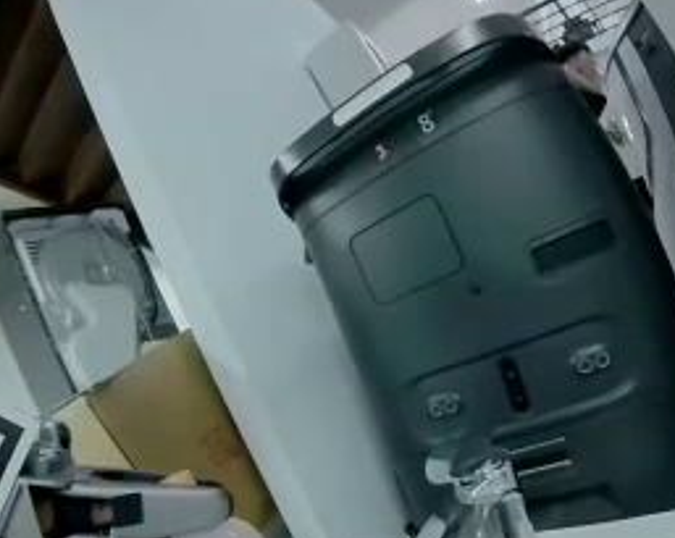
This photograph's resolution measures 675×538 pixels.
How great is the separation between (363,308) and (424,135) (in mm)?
291

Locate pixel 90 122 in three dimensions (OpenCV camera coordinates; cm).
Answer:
(-124.8, -84.2, 190.5)

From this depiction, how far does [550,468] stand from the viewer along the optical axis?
0.54m

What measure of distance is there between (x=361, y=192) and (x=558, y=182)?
0.962 ft

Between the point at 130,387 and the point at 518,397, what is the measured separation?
26.18 inches

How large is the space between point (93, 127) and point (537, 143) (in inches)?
84.81

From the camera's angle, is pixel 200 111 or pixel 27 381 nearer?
pixel 200 111

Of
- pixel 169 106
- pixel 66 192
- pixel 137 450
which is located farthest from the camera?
pixel 66 192

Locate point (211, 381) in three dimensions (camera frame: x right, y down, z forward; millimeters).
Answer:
(-264, 229, 778)

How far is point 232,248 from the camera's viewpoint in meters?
0.85

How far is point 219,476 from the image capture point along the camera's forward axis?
2.275 feet

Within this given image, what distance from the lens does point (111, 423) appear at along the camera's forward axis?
58.7 cm

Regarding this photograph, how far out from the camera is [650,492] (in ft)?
1.55

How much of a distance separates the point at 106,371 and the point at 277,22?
1737 millimetres

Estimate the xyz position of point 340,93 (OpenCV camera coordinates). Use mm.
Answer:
(21, -773, 1779)

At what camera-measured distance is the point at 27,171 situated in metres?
1.95

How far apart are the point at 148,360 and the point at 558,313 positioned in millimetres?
705

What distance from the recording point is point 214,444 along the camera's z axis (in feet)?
2.35

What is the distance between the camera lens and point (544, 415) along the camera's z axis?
0.55 meters

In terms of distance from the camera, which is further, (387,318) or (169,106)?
(169,106)

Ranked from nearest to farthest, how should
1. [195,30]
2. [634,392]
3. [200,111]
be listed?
[634,392] → [200,111] → [195,30]

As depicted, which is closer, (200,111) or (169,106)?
(169,106)

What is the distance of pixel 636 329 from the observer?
504mm
